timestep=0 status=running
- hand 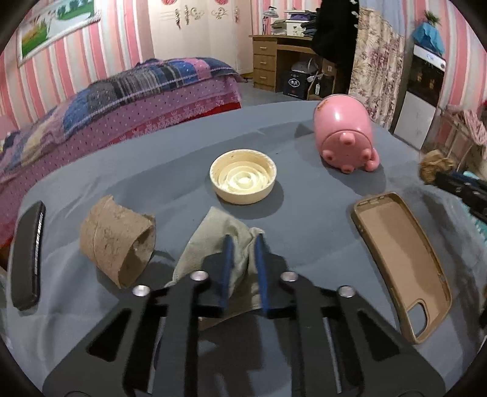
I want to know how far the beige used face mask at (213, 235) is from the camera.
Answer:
12 cm
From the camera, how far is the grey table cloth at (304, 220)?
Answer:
15 cm
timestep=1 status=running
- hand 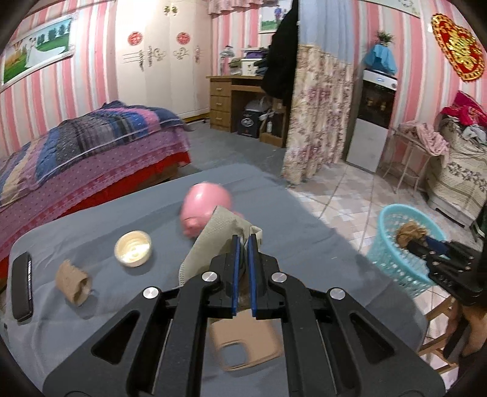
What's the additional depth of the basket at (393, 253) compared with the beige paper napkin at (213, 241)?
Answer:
13 cm
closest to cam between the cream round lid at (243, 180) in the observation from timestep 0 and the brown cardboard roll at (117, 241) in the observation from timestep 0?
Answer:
the brown cardboard roll
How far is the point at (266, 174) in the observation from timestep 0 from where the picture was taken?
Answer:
18 cm
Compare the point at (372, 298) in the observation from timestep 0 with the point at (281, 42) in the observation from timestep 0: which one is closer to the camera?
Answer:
the point at (372, 298) in the observation from timestep 0
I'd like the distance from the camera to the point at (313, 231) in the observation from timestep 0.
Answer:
15 cm
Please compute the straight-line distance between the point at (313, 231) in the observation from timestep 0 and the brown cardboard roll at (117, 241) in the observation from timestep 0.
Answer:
15 cm
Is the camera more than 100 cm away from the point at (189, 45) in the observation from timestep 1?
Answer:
yep
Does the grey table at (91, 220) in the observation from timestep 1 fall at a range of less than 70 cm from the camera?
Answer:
yep
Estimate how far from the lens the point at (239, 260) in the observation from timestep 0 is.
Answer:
11 cm
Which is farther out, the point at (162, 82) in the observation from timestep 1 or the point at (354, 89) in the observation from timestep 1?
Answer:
the point at (162, 82) in the observation from timestep 1
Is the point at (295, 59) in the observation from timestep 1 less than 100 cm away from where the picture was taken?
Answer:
nope
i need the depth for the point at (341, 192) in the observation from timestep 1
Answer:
130 cm
